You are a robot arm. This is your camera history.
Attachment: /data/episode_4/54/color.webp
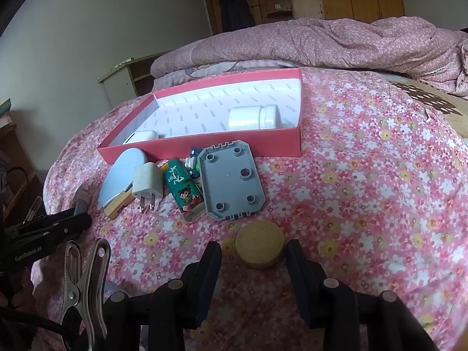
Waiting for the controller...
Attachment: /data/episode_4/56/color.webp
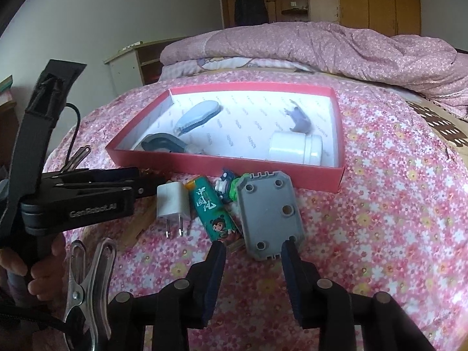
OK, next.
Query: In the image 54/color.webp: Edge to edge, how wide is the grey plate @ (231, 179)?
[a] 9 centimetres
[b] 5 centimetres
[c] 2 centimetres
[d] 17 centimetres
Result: b
